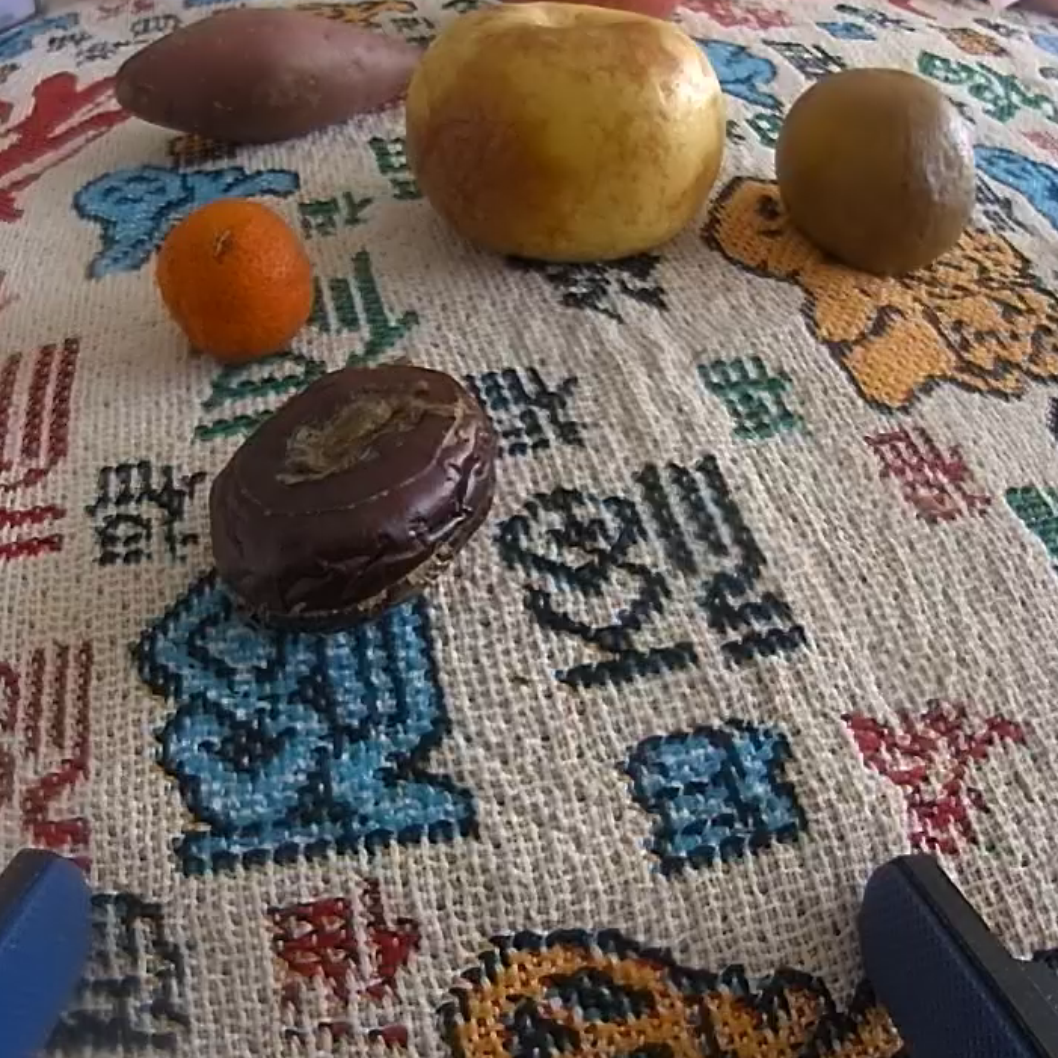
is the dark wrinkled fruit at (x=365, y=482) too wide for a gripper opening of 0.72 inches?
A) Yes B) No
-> A
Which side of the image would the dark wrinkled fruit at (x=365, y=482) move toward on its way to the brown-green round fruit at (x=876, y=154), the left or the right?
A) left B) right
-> B
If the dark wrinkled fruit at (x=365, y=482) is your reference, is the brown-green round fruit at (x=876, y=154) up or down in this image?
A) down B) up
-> B
